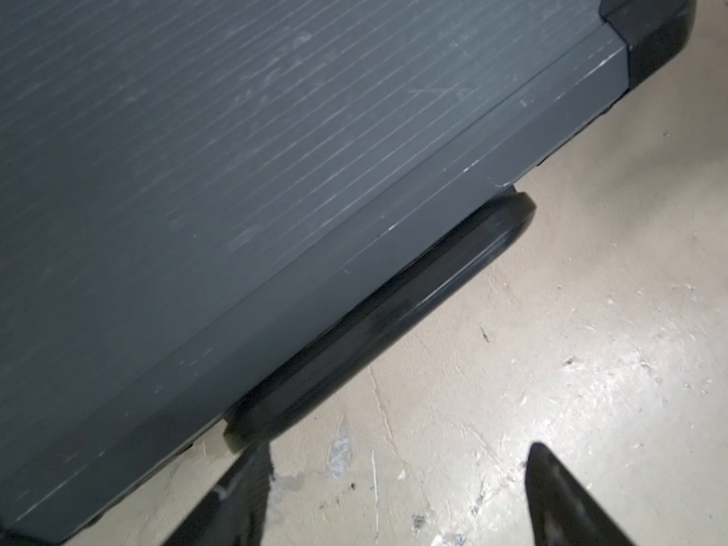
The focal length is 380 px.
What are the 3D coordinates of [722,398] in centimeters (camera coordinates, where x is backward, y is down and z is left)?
(-19.9, 6.5, -19.9)

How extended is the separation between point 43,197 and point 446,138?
0.12 metres

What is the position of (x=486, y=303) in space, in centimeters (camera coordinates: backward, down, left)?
(-20.9, 1.5, -6.8)

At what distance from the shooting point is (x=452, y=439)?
0.676 feet

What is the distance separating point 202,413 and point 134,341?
27mm

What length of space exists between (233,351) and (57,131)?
0.08m

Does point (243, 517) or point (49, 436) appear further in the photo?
point (49, 436)

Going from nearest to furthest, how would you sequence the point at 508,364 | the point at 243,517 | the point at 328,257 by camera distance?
the point at 243,517, the point at 328,257, the point at 508,364

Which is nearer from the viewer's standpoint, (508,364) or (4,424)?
(4,424)

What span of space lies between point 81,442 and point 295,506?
4.84 inches

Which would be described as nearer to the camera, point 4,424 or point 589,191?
point 4,424

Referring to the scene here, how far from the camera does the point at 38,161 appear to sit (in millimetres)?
119

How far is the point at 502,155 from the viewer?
0.387ft

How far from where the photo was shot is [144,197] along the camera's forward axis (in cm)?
11.8

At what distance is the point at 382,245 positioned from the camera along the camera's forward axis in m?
0.12

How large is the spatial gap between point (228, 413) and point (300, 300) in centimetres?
4.4

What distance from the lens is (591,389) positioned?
20.3cm

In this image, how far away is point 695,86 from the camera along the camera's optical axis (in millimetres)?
208

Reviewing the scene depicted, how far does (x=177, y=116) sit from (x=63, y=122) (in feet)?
0.11

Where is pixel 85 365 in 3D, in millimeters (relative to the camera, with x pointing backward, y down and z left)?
(-116, 24, 76)

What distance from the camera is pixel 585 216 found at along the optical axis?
0.681ft

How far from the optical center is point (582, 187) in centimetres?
20.8

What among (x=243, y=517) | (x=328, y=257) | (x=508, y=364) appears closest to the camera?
(x=243, y=517)
